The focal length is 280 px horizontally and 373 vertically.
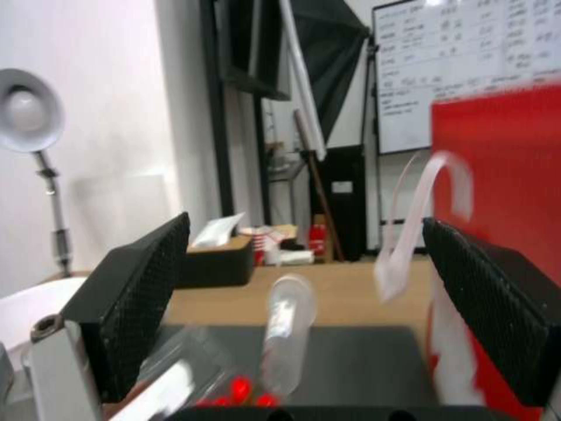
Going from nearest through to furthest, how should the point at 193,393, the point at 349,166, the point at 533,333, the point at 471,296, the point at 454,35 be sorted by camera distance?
1. the point at 533,333
2. the point at 471,296
3. the point at 193,393
4. the point at 454,35
5. the point at 349,166

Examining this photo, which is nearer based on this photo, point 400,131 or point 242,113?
point 242,113

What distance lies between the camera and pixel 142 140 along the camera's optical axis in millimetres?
812

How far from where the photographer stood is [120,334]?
0.242ft

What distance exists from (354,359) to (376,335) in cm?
6.8

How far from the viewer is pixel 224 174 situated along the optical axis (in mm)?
926

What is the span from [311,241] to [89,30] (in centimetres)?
208.9

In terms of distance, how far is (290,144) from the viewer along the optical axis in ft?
8.777

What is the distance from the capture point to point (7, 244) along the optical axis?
1.006 m

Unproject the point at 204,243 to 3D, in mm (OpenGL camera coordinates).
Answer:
(-208, -65, -767)

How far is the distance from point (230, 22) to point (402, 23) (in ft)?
6.369

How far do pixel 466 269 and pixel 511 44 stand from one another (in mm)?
2737

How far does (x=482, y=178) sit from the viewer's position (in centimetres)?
18.4

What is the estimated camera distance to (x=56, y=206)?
2.616 ft

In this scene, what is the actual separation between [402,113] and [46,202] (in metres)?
2.305

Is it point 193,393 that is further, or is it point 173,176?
point 173,176

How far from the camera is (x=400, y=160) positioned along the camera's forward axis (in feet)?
8.358

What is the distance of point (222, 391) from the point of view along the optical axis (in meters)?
0.409

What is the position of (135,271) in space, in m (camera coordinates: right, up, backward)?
(-0.044, -0.013, -0.084)

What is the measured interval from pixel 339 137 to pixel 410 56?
752 mm

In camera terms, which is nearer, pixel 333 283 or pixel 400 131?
pixel 333 283

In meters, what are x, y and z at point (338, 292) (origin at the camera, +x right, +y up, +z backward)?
(0.132, -0.140, -0.654)

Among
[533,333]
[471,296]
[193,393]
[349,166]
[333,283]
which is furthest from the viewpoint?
[349,166]
